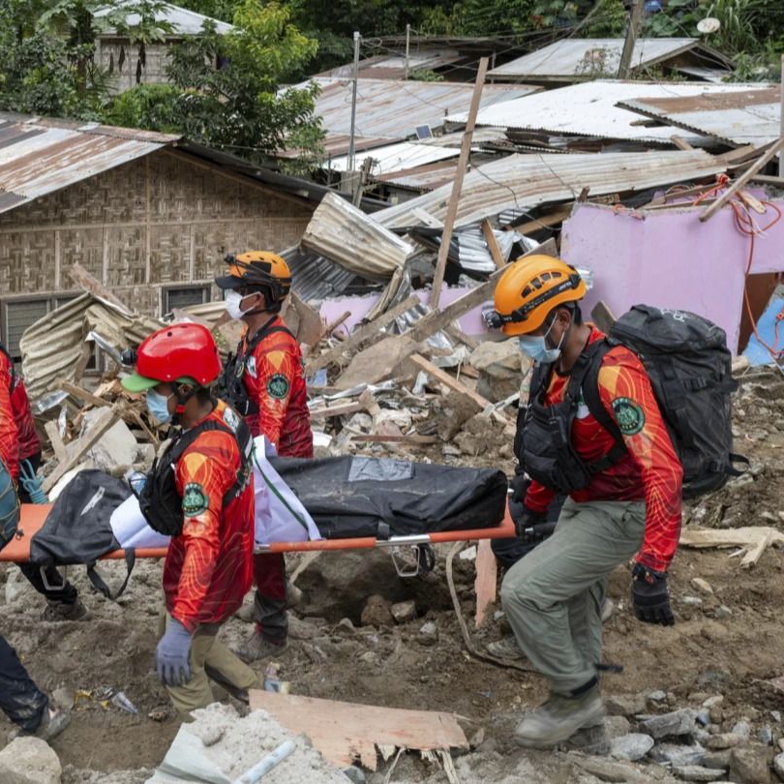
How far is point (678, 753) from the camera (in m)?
5.398
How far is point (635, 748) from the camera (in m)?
5.422
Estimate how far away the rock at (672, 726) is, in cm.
555.1
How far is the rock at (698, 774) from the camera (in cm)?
519.9
